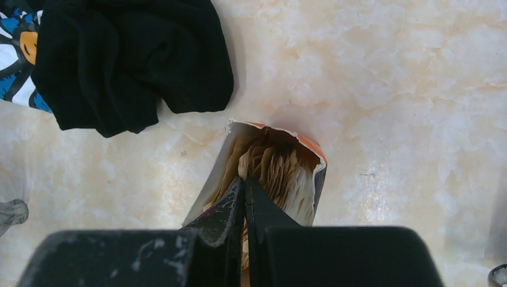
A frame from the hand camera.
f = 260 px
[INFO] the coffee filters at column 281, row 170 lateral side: right
